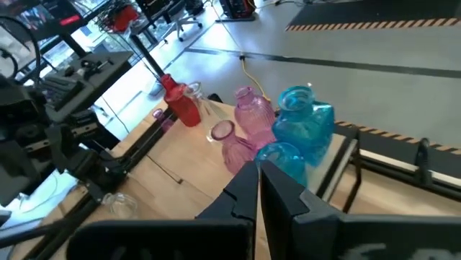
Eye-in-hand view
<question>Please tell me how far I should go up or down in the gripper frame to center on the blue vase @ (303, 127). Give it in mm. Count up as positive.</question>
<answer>-47</answer>
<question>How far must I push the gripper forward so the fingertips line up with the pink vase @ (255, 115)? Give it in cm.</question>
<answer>25.2</answer>
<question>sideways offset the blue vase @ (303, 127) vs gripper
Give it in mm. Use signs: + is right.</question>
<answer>76</answer>
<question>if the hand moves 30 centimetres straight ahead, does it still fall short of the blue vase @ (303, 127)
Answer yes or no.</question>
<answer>no</answer>
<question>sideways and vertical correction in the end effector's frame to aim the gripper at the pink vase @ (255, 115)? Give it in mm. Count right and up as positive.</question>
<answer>(19, -50)</answer>
